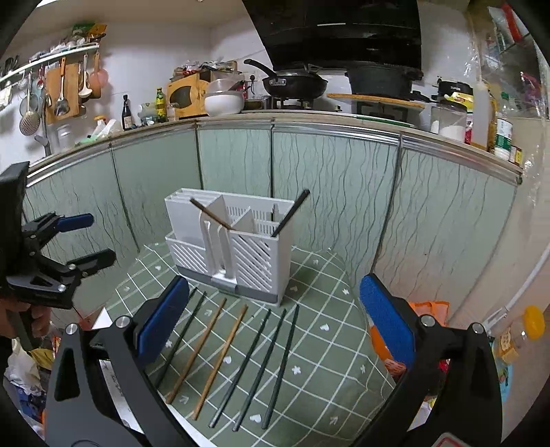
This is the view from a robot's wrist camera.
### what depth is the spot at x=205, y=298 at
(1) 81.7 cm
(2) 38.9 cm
2

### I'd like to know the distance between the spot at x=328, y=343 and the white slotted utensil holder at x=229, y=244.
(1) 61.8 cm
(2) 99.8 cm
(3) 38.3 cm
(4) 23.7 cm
4

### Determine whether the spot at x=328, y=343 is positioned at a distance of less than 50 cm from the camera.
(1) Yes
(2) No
1

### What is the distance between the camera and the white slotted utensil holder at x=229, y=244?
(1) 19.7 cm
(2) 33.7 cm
2

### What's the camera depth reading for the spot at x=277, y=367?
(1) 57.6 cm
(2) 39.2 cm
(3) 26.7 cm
3

